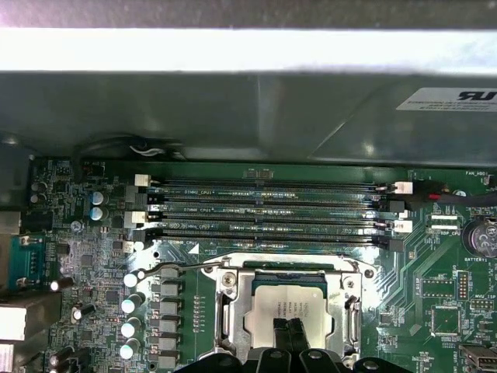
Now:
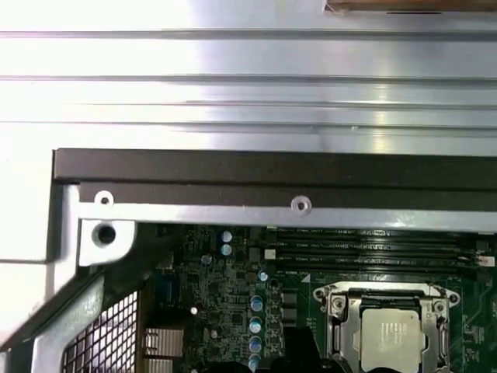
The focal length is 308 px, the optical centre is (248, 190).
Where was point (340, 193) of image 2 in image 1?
moved
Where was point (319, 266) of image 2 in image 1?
[210, 234]
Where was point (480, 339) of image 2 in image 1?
[399, 322]
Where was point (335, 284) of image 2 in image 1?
[229, 256]
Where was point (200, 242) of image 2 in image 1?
[72, 206]
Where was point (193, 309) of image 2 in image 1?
[54, 283]
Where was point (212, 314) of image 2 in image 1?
[84, 291]
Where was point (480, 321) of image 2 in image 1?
[400, 300]
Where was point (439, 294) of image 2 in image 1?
[351, 269]
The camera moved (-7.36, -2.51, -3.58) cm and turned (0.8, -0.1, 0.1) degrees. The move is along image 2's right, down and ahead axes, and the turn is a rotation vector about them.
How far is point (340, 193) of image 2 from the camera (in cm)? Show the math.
Same point in image 1: it moved, so can't triangulate
Depth ≈ 7.6 cm
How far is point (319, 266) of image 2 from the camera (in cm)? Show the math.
Same point in image 1: (210, 234)
Lens distortion: small
Corrected for the turn = (210, 234) rotated by (-0.8, 0.1, -0.1) degrees = (211, 238)
Parallax in x = 211 - 319 = -108 px
Pixels from centre = 211 - 248 = -37 px
Depth = (focal length × move right - pixels from centre × move ahead) / parallax = (308 × (-7.36) - (-37) × (-3.58)) / (-108) = (-2266.88 - 132.46) / (-108) = -2399.34 / (-108) = 22.2 cm
